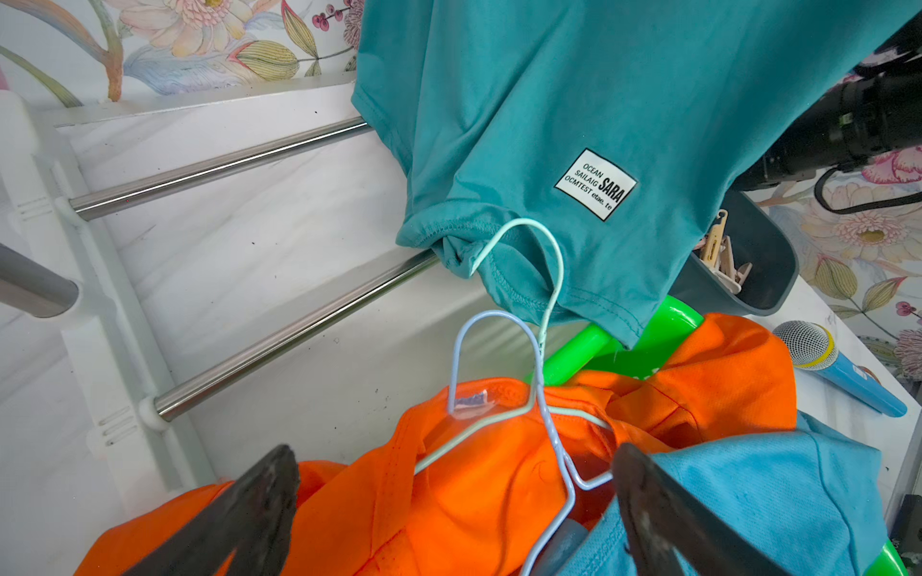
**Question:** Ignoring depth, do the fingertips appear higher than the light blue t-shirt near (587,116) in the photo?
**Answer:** no

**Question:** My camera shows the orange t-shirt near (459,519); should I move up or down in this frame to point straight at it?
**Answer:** down

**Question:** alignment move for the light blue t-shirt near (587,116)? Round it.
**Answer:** right 9 centimetres, then up 8 centimetres

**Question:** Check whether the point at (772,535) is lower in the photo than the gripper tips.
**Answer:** yes

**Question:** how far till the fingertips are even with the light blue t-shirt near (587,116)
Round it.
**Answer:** 18 centimetres

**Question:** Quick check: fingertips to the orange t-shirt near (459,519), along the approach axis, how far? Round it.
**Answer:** 2 centimetres

